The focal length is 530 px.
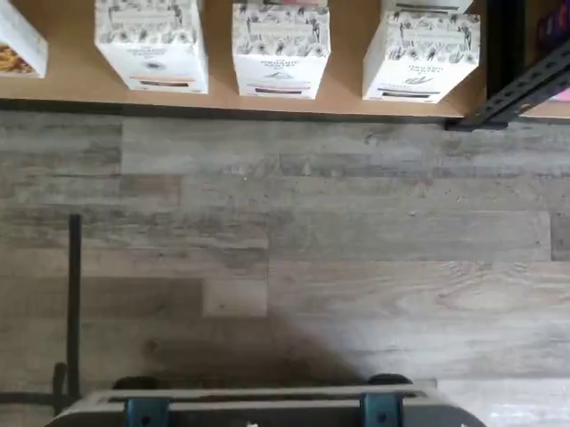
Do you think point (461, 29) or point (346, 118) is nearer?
point (461, 29)

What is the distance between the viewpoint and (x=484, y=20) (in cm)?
87.8

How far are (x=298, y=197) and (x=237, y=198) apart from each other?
0.104 m

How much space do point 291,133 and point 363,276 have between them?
27.3 centimetres

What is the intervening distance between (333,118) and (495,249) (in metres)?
0.357

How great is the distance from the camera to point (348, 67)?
2.826 ft

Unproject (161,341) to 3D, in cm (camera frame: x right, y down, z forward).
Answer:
(-21.6, 19.4, 88.5)

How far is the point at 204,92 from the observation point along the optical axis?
84.6 centimetres

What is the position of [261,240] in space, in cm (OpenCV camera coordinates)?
(-5.3, 2.9, 90.4)

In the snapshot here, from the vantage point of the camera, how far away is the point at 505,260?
36.40 inches

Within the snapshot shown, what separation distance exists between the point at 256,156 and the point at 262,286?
221mm

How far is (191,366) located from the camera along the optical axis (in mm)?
884

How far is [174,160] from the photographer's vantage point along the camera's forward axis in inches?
35.75

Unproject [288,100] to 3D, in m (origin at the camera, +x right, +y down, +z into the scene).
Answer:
(-0.008, -0.194, 0.852)

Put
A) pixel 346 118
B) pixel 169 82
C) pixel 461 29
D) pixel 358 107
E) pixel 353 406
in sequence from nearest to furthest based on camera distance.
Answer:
1. pixel 353 406
2. pixel 461 29
3. pixel 169 82
4. pixel 358 107
5. pixel 346 118

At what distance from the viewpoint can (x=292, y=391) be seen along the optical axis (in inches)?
25.08

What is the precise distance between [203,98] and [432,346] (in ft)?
1.820

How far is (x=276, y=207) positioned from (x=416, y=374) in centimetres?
36.4

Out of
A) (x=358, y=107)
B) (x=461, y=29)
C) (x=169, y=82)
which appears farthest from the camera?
(x=358, y=107)

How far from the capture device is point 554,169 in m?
0.941

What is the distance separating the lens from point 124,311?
2.909ft

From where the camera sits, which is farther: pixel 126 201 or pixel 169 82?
pixel 126 201
